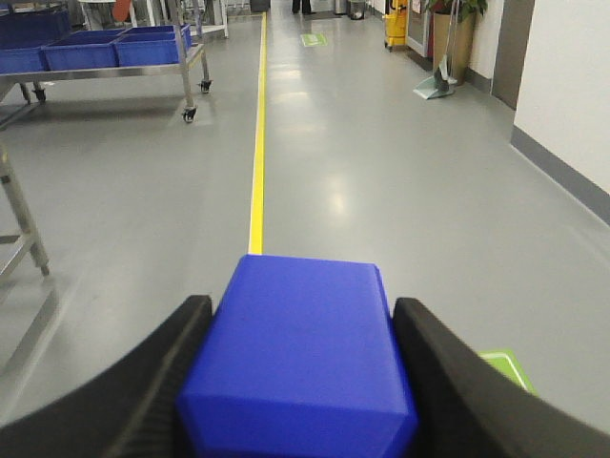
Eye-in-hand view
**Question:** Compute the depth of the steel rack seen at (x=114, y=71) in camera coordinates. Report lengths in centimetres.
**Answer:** The depth is 315.1 centimetres.

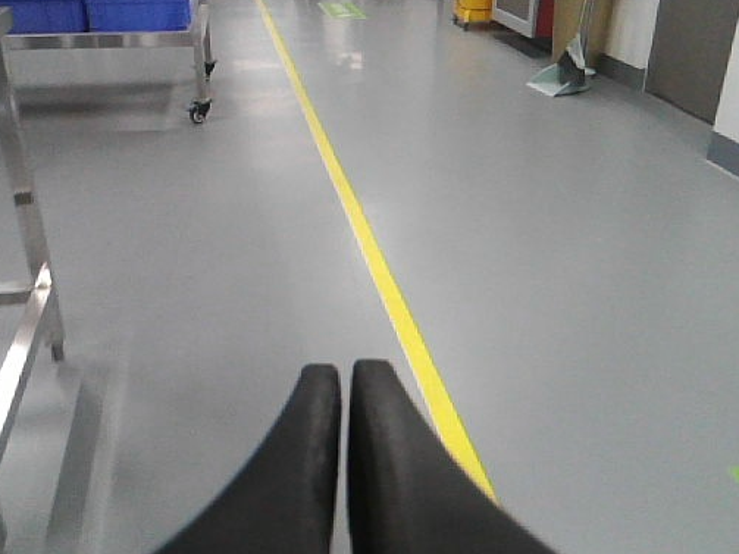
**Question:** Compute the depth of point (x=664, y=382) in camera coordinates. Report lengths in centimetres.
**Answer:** The depth is 164.0 centimetres.

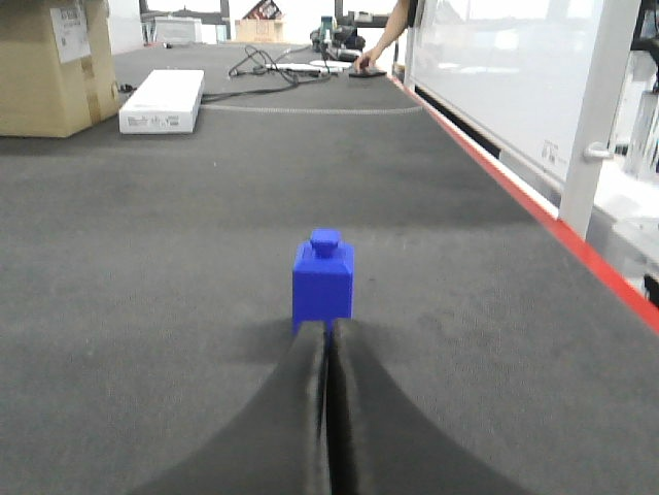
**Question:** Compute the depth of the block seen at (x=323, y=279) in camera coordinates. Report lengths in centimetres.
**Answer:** The depth is 38.2 centimetres.

